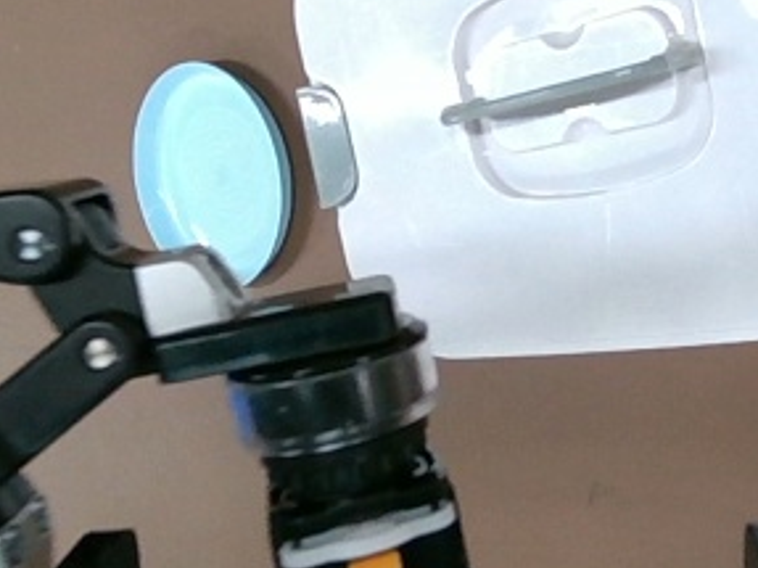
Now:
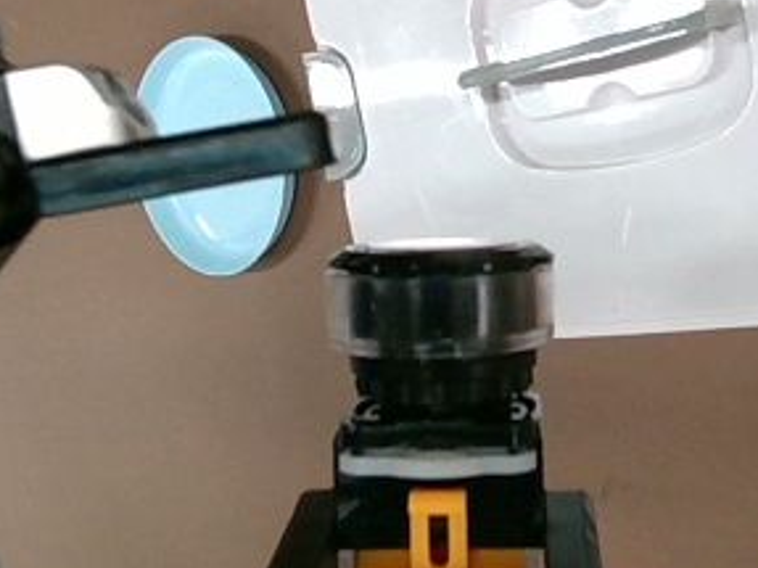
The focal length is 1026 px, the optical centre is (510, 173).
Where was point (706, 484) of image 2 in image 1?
[686, 487]
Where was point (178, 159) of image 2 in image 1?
moved
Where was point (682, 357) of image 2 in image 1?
[662, 367]
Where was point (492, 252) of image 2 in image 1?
moved
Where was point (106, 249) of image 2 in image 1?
hidden
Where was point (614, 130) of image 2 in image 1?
[587, 162]
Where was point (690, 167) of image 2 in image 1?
[658, 197]
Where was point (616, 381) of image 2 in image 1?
[600, 390]
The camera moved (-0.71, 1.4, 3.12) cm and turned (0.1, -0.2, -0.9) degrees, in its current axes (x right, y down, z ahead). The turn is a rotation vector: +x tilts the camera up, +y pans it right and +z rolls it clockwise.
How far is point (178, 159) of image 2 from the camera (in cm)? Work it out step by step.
Same point in image 1: it moved, so can't triangulate
Depth ≈ 16.2 cm
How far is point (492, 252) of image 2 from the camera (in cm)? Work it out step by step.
Same point in image 1: it moved, so can't triangulate
Depth ≈ 13.6 cm
